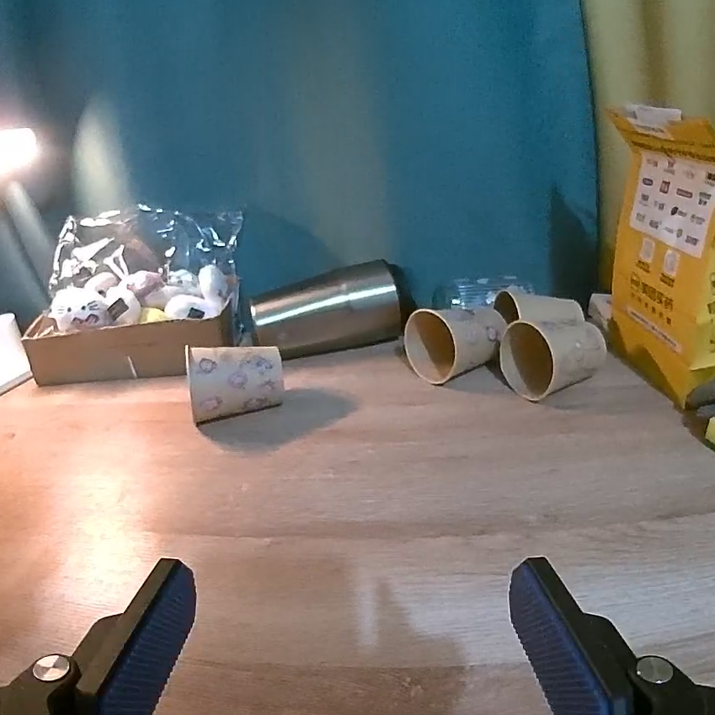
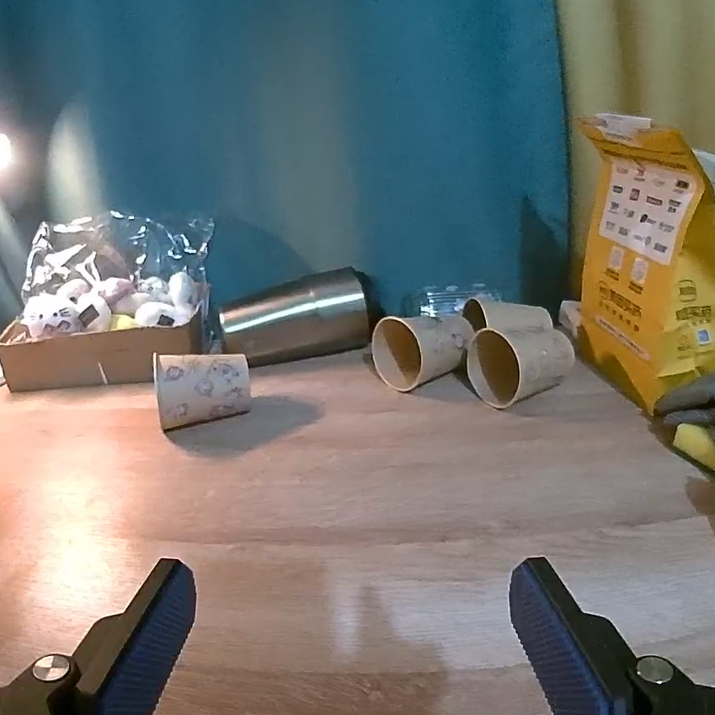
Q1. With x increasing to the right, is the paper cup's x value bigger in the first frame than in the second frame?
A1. yes

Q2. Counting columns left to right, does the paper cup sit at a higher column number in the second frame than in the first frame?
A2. no

